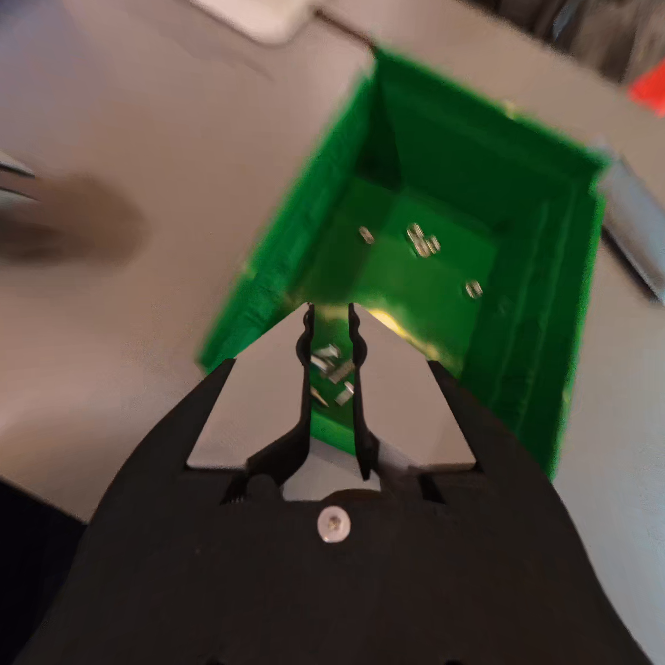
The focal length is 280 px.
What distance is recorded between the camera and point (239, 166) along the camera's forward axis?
0.978ft

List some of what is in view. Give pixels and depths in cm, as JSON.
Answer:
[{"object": "green bin", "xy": [539, 324], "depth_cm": 21.7}]

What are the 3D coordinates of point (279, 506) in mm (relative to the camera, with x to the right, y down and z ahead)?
(-10, 32, 52)

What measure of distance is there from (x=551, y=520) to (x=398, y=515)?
0.101 ft

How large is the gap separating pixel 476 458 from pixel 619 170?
0.51 m

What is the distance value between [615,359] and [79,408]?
0.52 m

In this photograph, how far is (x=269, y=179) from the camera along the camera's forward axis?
300 mm

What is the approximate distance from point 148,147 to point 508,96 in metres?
0.46

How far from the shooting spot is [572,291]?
20.4 cm

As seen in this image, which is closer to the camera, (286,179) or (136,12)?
(286,179)

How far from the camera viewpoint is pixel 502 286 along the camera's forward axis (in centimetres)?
27.8

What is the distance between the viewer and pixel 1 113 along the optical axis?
275 mm

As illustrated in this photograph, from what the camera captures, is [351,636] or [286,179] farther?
[286,179]

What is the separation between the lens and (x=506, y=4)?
1603 mm

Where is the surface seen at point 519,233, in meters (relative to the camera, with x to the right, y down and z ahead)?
(0.196, -0.104, 0.293)

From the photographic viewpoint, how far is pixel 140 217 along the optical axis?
271 millimetres

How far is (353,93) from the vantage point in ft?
0.68

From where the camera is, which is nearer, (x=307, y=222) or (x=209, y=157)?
(x=307, y=222)
